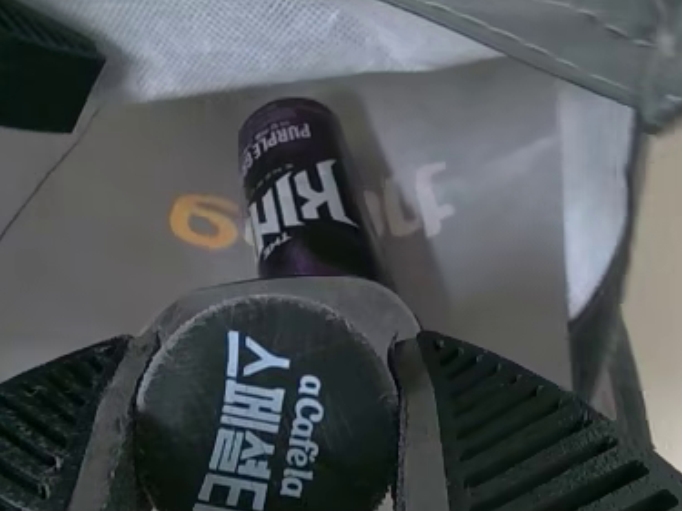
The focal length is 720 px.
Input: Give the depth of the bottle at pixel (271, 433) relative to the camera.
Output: ~9.6 centimeters.
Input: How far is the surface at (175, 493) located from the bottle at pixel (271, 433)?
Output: ~1.6 centimeters.
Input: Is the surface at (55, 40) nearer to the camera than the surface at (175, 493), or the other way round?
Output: The surface at (175, 493).
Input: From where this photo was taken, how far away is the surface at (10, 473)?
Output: ~8.2 centimeters.
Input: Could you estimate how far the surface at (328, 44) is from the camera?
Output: ~17.0 centimeters.
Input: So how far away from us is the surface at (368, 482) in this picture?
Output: ~9.7 centimeters.
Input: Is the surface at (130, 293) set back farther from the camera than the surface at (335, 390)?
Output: Yes.
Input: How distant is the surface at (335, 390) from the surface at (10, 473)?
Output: ~4.2 centimeters.
